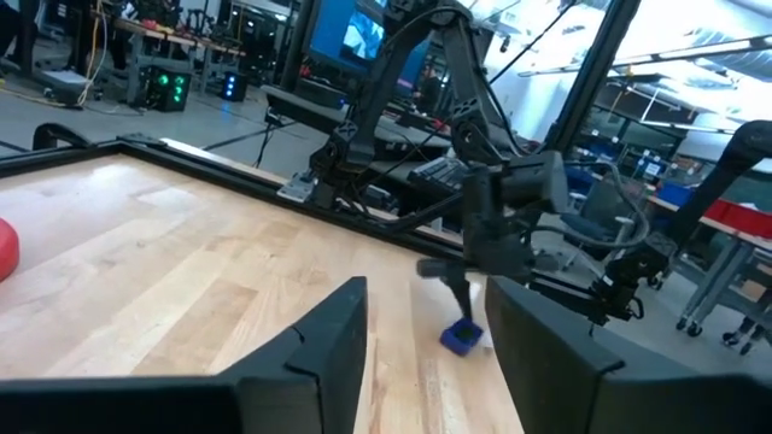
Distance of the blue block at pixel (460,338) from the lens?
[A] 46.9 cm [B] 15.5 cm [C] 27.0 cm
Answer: A
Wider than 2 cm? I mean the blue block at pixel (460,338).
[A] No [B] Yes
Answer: B
